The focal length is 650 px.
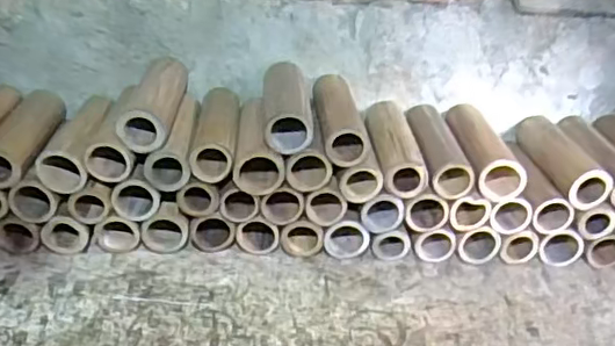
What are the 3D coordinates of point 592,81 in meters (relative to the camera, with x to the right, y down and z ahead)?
(0.407, -0.130, 0.930)

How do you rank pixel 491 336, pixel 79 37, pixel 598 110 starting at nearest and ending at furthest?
pixel 491 336, pixel 79 37, pixel 598 110

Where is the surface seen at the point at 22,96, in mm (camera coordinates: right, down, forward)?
(-389, -104, 888)

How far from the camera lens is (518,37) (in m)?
0.905

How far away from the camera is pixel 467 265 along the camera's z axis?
859mm

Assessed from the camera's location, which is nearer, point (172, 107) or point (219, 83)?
point (172, 107)

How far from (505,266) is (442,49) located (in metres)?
0.305

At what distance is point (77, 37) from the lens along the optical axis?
2.838ft

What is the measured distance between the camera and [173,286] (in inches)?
30.48

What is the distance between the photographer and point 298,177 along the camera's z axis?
2.618 ft

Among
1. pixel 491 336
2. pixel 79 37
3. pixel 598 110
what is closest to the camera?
pixel 491 336

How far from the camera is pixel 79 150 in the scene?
29.54 inches

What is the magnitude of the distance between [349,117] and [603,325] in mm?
392

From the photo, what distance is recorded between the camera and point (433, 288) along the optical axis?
31.92 inches

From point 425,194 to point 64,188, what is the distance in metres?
0.435

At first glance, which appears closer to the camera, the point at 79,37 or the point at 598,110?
the point at 79,37

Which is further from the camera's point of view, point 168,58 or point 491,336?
point 168,58

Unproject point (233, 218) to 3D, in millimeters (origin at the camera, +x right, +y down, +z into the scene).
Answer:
(-92, 57, 813)

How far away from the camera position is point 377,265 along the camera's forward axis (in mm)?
841

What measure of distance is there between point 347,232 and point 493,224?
0.188m

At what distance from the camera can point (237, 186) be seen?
77.9 centimetres

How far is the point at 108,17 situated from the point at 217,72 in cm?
15.9

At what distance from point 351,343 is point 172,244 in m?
0.265
